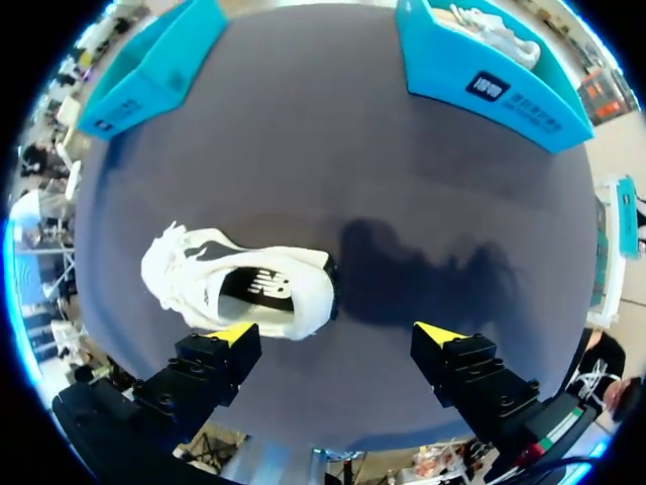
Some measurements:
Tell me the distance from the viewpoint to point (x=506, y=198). The distance between the lens and point (x=506, y=198) is 25.0 cm.
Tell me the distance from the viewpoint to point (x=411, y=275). The distance between the lens and point (x=411, y=275) is 25.8 cm.
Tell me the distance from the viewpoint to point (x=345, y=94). The distance between the lens and point (x=345, y=94) is 24.9 cm.
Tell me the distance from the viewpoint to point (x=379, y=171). The distance between the lens and point (x=379, y=171) is 25.3 cm.
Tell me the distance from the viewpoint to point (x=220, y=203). The distance between the lens and point (x=220, y=203) is 25.9 cm.
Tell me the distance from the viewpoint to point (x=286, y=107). The distance between the lens and point (x=286, y=107) is 25.1 cm.
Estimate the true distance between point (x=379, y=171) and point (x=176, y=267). A string stretched from point (x=379, y=171) to point (x=176, y=267) would measure 26.7 cm.
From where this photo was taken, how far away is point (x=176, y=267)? Seen from the camera, point (x=176, y=267) lies at a depth of 18.3 cm.
